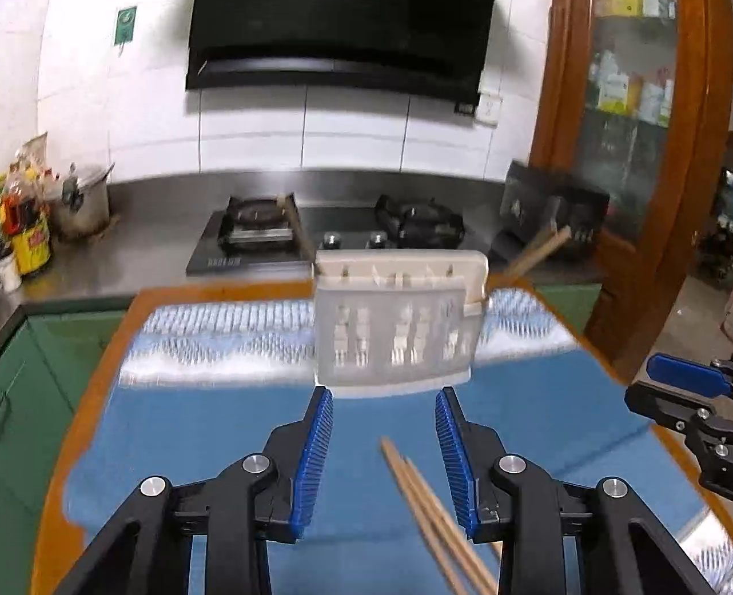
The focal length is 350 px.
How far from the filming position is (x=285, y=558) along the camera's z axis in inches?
8.80

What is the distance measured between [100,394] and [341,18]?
1011 millimetres

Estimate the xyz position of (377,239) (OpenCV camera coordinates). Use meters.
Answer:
(0.025, -0.132, 0.798)

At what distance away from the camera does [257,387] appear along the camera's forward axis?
38.1 cm

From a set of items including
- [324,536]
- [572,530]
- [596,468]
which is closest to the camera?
[572,530]

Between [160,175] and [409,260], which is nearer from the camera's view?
[409,260]

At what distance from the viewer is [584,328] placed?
3.170 ft

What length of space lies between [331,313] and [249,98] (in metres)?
0.889

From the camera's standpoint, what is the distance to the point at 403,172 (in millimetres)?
1107

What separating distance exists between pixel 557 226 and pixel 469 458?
91.5cm

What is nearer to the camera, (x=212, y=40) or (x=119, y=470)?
(x=119, y=470)

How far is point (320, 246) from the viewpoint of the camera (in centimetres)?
79.8

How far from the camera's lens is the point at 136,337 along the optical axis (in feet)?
1.400

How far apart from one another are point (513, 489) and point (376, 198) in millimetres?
1125

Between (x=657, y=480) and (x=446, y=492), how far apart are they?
0.279 metres

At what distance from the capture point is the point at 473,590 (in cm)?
20.2

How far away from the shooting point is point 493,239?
3.168ft

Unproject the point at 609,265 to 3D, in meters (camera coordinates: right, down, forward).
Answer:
(0.740, -0.104, 0.890)

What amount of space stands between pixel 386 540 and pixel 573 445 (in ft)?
0.757

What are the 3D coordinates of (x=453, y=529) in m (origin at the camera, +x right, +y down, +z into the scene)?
(0.071, 0.197, 0.246)

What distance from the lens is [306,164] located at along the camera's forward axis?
1048mm

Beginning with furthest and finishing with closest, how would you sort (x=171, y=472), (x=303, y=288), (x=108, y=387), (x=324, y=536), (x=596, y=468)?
(x=303, y=288), (x=108, y=387), (x=596, y=468), (x=171, y=472), (x=324, y=536)

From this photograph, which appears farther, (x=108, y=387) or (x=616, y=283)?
(x=616, y=283)
